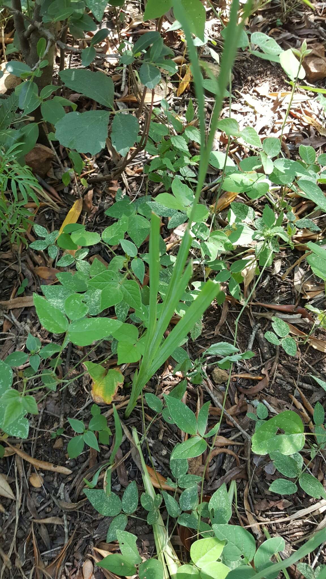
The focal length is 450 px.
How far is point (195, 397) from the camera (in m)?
0.66
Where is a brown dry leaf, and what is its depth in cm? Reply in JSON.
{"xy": [39, 462], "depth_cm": 59.4}
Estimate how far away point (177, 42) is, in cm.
88.9
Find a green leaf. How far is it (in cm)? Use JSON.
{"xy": [90, 86], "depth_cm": 62.6}
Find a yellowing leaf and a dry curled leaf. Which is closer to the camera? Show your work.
Yellowing leaf: at (103, 382), depth ≈ 59.4 cm
Dry curled leaf: at (72, 214), depth ≈ 73.6 cm
Compare the depths: 59.4 < 73.6
Answer: yellowing leaf
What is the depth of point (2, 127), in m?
0.65
